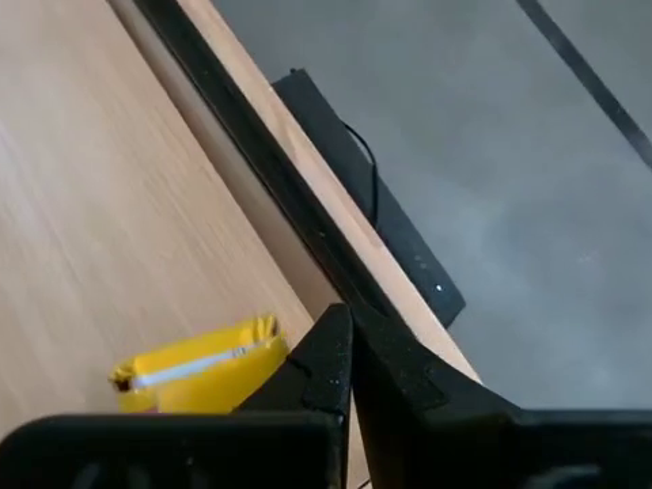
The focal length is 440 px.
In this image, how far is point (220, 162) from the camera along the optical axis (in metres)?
0.237

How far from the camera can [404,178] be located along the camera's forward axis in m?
1.301

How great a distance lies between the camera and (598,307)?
1326 millimetres

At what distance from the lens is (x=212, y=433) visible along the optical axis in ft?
0.112

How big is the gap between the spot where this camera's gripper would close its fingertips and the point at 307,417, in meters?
0.074

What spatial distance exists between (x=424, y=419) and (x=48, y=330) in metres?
0.197

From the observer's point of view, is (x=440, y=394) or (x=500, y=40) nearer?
(x=440, y=394)

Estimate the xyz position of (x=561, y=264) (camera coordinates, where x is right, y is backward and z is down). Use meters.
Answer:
(0.702, -1.337, 0.059)

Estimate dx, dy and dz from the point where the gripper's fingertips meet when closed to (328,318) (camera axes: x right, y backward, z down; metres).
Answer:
(-0.006, 0.014, -0.003)

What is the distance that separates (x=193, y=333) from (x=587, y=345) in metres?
1.379

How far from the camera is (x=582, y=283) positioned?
133.5 centimetres

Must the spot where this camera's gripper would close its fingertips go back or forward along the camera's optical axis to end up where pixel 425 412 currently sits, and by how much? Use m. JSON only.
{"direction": "back", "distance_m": 0.051}

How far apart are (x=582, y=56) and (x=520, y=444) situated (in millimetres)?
1861

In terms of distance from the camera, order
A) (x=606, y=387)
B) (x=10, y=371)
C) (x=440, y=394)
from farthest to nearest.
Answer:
(x=606, y=387), (x=10, y=371), (x=440, y=394)

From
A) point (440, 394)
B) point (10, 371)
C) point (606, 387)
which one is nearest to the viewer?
point (440, 394)

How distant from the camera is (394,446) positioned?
0.068 meters

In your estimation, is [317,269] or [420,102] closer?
[317,269]

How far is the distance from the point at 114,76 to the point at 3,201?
8.4cm

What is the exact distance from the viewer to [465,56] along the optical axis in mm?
1443

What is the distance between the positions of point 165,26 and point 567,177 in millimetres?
1441

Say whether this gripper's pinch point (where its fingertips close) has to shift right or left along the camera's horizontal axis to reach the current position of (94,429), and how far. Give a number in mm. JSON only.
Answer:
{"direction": "left", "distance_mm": 25}

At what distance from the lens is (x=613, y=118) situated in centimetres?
150.5

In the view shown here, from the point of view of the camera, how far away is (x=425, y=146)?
4.396 ft

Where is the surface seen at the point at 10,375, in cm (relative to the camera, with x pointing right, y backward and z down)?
(-14.0, -18.9, 5.8)

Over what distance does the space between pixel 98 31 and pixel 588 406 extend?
1.445 meters

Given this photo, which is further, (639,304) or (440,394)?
(639,304)

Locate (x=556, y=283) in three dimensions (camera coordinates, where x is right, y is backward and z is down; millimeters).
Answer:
(676, -1318, 114)
